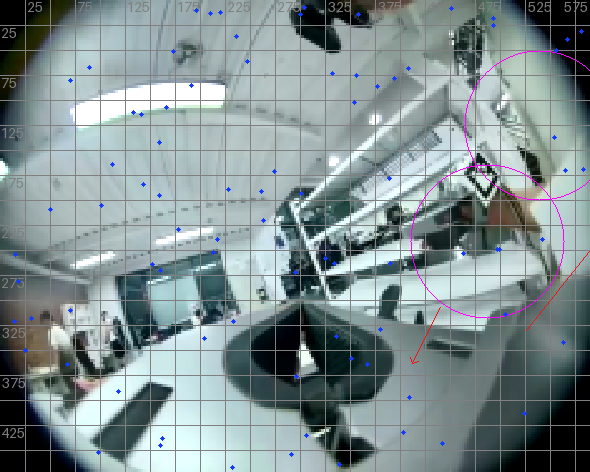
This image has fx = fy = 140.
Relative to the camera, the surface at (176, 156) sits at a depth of 1.24 metres.
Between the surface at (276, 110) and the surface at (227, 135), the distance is 0.66 metres.
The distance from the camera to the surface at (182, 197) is 1.94 metres.
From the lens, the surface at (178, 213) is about 2.16 metres away.
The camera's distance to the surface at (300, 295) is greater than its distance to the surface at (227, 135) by 2.72 metres.
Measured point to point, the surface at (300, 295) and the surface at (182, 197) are 3.88 metres apart.
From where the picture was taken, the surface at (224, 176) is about 2.00 metres away.
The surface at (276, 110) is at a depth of 1.30 metres.
